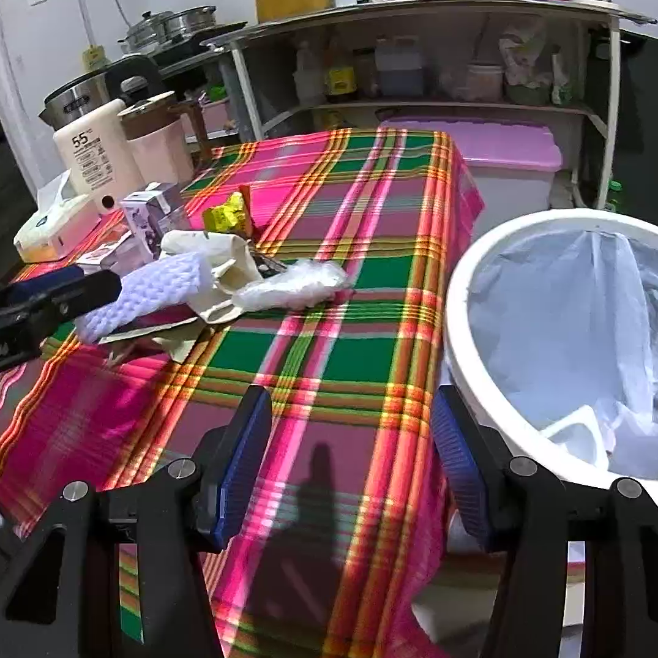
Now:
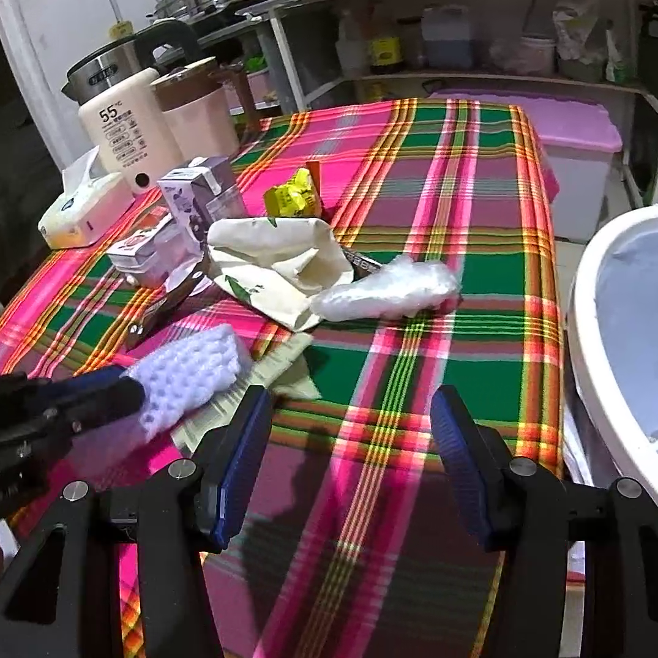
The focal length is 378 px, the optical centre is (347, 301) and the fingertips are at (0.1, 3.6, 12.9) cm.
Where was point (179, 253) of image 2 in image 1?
[136, 263]
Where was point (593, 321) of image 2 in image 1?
[462, 305]
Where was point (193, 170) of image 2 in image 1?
[149, 193]
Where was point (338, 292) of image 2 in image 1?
[251, 287]
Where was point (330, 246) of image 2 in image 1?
[245, 257]
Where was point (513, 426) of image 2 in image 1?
[382, 386]
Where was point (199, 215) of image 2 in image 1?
[153, 231]
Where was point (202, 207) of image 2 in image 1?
[155, 224]
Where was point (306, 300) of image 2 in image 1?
[227, 296]
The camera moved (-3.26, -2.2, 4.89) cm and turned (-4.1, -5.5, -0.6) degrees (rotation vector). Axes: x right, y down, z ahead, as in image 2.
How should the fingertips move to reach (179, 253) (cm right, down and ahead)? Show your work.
Same point in image 1: (136, 263)
Lens distortion: too large to triangulate
Estimated depth ≈ 28.4 cm
Right of the camera ≈ -13.7 cm
Down from the camera ≈ -3.9 cm
Offset = (right, down, depth) - fingertips = (-13.7, -3.9, 28.4) - (0.1, 3.6, 12.9) = (-13.8, -7.5, 15.5) cm
Would the fingertips close on that exact spot? no
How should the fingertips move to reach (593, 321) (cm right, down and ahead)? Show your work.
Same point in image 1: (462, 305)
Lens distortion: too large to triangulate
Estimated depth ≈ 15.4 cm
Right of the camera ≈ 11.8 cm
Down from the camera ≈ 0.9 cm
Offset = (right, down, depth) - fingertips = (11.8, 0.9, 15.4) - (0.1, 3.6, 12.9) = (11.7, -2.7, 2.5) cm
Would the fingertips close on that exact spot? no
